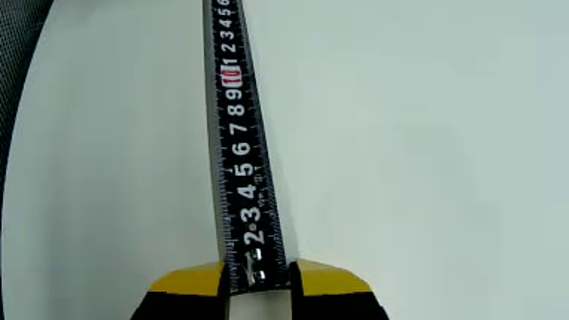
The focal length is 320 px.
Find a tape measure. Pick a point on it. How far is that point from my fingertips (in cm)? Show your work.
Where the fingertips would meet: at (258, 260), depth ≈ 12.5 cm
Tape measure: at (249, 225), depth ≈ 12.1 cm
Ahead = object depth - fingertip depth = 12.1 - 12.5 = -0.4 cm
Right of the fingertips ≈ -0.4 cm
Down from the fingertips ≈ -1.8 cm
Total distance = sqrt(ahead^2 + right^2 + down^2) = sqrt((-0.4)^2 + (-0.4)^2 + (-1.8)^2) = 1.9 cm
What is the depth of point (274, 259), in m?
0.114
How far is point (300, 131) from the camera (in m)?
0.156
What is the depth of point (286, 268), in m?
0.112
